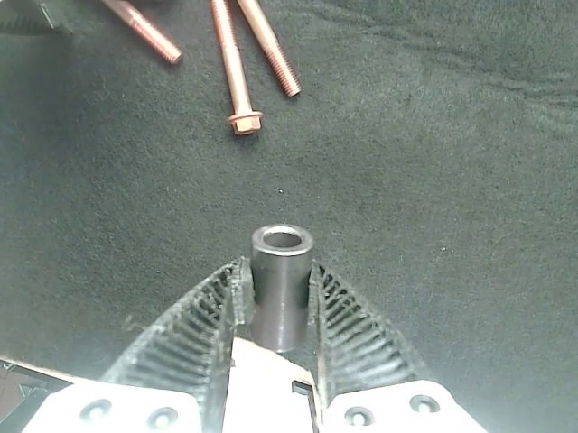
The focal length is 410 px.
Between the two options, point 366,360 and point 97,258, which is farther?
point 97,258

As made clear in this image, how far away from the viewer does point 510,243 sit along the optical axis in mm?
260

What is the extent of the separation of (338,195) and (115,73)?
147 millimetres

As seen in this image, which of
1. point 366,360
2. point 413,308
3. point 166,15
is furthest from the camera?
point 413,308

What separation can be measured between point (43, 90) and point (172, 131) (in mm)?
75

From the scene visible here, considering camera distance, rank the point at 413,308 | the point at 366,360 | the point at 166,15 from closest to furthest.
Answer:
the point at 366,360 < the point at 166,15 < the point at 413,308

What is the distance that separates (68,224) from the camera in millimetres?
246

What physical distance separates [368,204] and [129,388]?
0.633 feet

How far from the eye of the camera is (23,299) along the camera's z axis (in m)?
0.252

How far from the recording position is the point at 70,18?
0.227 metres

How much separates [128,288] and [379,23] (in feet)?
0.717

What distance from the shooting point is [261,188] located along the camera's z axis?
24.7cm

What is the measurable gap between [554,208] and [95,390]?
0.272 metres

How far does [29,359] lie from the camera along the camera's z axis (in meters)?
0.258

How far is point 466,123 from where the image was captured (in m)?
0.247

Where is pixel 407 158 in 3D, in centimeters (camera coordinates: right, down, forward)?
(6.5, -3.6, 24.8)

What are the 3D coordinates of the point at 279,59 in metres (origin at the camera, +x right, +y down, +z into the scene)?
(-0.012, -0.089, 0.232)

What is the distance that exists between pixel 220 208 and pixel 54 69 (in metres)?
0.121

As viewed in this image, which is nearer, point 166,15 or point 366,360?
point 366,360

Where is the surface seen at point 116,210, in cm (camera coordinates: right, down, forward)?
(-11.0, -0.4, 24.6)

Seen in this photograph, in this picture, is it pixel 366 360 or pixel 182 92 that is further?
pixel 182 92

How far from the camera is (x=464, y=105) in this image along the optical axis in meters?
0.245

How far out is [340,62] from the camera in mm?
237
